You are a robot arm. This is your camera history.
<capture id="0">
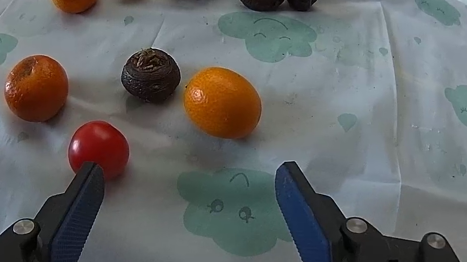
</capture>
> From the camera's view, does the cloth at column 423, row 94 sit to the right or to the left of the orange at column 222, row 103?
Right.
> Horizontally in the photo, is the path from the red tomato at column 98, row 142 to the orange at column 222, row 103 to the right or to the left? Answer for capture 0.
Right.
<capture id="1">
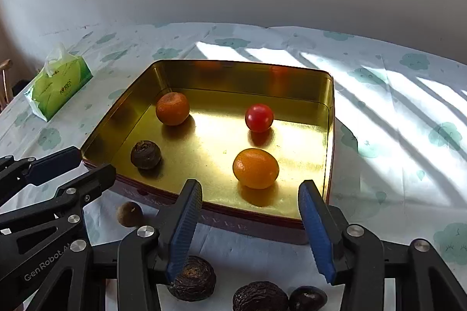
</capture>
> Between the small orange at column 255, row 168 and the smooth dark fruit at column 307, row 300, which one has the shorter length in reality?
The smooth dark fruit.
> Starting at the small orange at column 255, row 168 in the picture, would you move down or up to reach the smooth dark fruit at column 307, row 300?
Down.
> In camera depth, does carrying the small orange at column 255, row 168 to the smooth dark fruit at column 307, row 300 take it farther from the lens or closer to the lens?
Closer.
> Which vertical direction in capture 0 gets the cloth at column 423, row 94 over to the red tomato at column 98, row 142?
Down.
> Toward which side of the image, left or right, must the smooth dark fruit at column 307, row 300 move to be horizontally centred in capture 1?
Left.
